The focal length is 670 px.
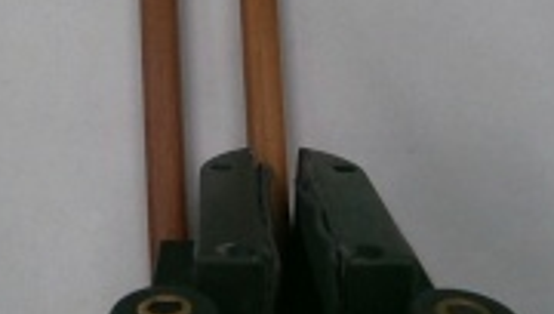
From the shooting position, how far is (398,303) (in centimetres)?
7.3

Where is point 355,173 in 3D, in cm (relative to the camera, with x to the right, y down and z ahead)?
(1.0, 0.2, 9.2)

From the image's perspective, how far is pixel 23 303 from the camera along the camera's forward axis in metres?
0.104

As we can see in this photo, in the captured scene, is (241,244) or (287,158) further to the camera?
(287,158)

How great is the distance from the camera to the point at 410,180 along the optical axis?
0.118 metres

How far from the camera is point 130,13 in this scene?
124 mm

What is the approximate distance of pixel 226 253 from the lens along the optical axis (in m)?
0.075

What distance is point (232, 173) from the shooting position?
0.091m

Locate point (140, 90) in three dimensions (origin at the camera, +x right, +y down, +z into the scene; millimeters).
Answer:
(-25, -12, 119)

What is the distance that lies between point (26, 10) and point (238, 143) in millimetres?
55

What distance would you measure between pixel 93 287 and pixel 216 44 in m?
0.046

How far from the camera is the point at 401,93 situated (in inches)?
4.85

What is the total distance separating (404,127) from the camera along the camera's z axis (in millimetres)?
121

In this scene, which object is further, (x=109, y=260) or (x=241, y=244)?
(x=109, y=260)

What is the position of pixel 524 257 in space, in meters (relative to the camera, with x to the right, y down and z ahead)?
(0.040, 0.016, 0.115)

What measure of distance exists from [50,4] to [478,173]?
84 mm

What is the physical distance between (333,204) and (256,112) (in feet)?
0.090

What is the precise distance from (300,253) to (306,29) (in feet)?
0.174

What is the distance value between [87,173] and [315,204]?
0.152ft

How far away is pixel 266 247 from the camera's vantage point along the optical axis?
0.075 m
